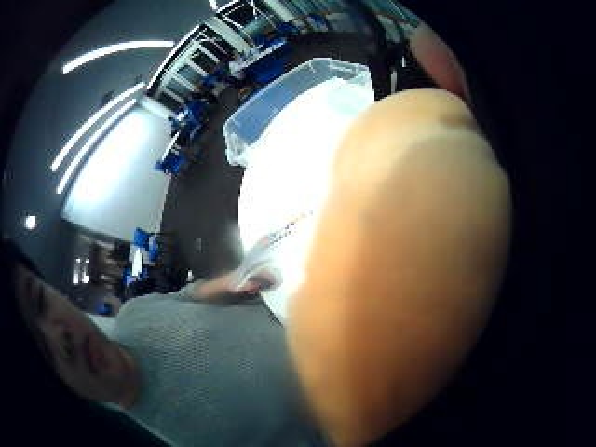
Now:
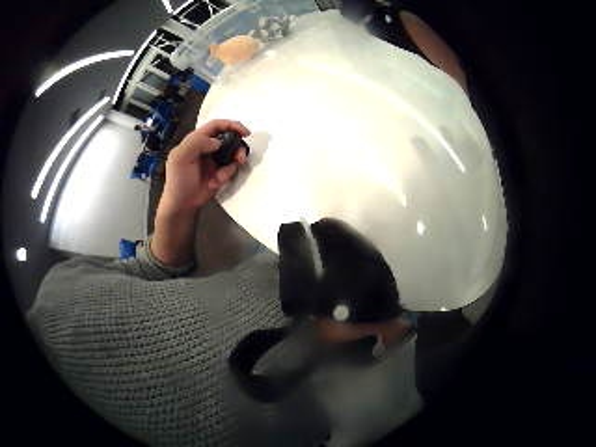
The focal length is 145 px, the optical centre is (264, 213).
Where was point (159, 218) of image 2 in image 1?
[221, 288]
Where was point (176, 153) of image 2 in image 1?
[240, 269]
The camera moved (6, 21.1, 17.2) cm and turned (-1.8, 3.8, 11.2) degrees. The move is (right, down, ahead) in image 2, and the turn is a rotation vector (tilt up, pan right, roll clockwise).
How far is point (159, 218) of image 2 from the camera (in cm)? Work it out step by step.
Same point in image 1: (221, 288)
Lens distortion: too large to triangulate
Depth ≈ 19.1 cm
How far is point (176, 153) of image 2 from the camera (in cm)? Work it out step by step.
Same point in image 1: (240, 269)
Lens distortion: too large to triangulate
Depth ≈ 15.8 cm
